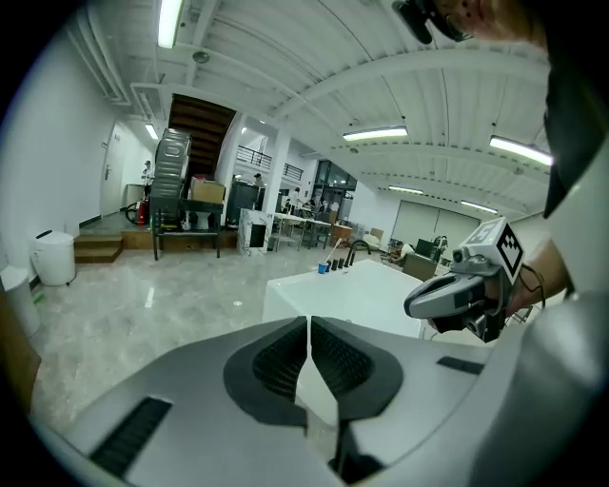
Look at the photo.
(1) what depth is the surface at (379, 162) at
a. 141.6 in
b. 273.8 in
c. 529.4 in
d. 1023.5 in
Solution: a. 141.6 in
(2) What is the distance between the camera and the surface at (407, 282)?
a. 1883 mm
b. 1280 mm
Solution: b. 1280 mm
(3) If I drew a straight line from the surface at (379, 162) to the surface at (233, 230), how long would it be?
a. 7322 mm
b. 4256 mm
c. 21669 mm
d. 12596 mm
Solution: b. 4256 mm
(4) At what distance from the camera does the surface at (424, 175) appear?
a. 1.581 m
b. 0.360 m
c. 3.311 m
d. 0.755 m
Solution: c. 3.311 m
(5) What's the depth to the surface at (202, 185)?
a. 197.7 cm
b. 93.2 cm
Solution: a. 197.7 cm
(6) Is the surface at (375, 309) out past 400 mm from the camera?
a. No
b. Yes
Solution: b. Yes
